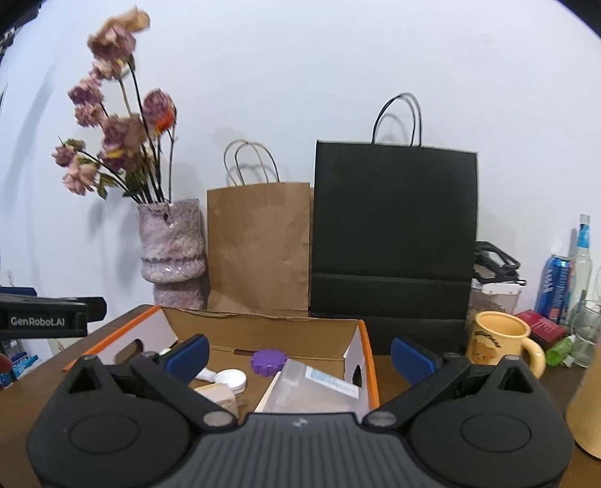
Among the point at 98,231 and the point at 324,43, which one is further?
the point at 98,231

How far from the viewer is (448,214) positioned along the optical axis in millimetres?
365

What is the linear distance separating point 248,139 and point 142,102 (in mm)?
229

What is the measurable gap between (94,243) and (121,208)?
0.543 ft

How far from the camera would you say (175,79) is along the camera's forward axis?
0.488m

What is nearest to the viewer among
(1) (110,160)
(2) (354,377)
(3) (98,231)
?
(2) (354,377)

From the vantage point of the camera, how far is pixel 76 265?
68.4 centimetres

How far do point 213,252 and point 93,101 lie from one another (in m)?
0.378

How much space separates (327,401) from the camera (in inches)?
9.24

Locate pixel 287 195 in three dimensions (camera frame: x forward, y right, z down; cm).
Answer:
(45.9, -2.5, -12.7)

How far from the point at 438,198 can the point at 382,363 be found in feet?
0.859

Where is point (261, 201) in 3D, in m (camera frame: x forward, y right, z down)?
(0.470, -0.070, -0.119)

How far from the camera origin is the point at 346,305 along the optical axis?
0.424m

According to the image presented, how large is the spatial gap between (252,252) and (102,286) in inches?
21.51

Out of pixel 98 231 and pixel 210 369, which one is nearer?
pixel 210 369

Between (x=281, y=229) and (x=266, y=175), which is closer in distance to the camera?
(x=281, y=229)

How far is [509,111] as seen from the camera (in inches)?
14.97

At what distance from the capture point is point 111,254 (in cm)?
63.9

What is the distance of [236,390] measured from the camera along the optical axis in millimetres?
316

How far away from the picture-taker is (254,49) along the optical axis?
0.445 m

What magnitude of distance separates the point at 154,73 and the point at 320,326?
69.9 cm

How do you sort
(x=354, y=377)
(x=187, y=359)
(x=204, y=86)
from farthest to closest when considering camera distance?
1. (x=204, y=86)
2. (x=354, y=377)
3. (x=187, y=359)

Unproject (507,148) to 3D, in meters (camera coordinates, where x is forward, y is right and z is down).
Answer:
(0.405, 0.410, -0.244)
